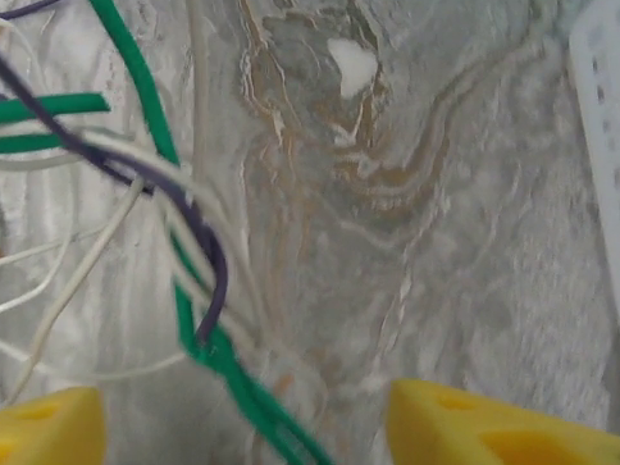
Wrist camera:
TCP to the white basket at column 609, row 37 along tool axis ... 109 mm
